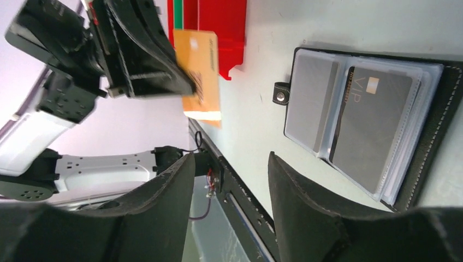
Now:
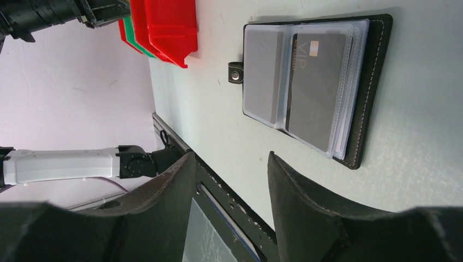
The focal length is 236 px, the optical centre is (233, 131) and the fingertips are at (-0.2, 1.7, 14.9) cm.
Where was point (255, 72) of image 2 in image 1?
[302, 97]
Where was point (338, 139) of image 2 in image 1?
[390, 183]
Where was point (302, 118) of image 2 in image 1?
[350, 153]
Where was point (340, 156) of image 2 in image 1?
[389, 201]
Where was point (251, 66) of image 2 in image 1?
[299, 91]
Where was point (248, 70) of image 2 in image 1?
[295, 94]
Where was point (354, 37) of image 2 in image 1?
[422, 82]
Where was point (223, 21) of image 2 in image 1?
[273, 39]
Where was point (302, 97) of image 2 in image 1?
[351, 132]
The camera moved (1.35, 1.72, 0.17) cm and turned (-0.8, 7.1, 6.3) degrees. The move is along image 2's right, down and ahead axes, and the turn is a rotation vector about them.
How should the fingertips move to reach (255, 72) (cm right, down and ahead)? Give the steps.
In image 1: (302, 97)
Lens distortion: small
Without the rotation = (302, 97) rotated by (0.8, -7.1, -6.3) degrees = (267, 89)
Parallax in y = 89 − 72 = 17 px
Pixels from centre = 89 − 131 = -42 px
Depth = (focal length × move down − pixels from centre × move ahead) / parallax = (236 × 1.72 − (-42) × 0.17) / 17 = (405.92 − (-7.14)) / 17 = 413.06 / 17 = 24.3 cm
Right of the camera = (x − centre x) × depth / focal length = (255 − 233) × 24.3 / 236 = 2.3 cm
Down from the camera = (y − centre y) × depth / focal length = (72 − 131) × 24.3 / 236 = -6.1 cm
From the fingertips = (right, down, depth) − fingertips = (2.3, -6.1, 24.3) − (-0.2, 1.7, 14.9) = (2.5, -7.8, 9.4) cm
Between the fingers? no
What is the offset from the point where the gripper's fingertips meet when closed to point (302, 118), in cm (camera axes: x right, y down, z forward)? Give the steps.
In image 1: (350, 153)
Lens distortion: small
Without the rotation = (350, 153) rotated by (0.8, -7.1, -6.3) degrees = (317, 138)
Parallax in y = 138 − 118 = 20 px
Pixels from centre = 138 − 131 = 7 px
Depth = (focal length × move down − pixels from centre × move ahead) / parallax = (236 × 1.72 − 7 × 0.17) / 20 = (405.92 − 1.19) / 20 = 404.73 / 20 = 20.2 cm
Right of the camera = (x − centre x) × depth / focal length = (302 − 233) × 20.2 / 236 = 5.9 cm
Down from the camera = (y − centre y) × depth / focal length = (118 − 131) × 20.2 / 236 = -1.1 cm
From the fingertips = (right, down, depth) − fingertips = (5.9, -1.1, 20.2) − (-0.2, 1.7, 14.9) = (6.1, -2.8, 5.3) cm
Between the fingers? no
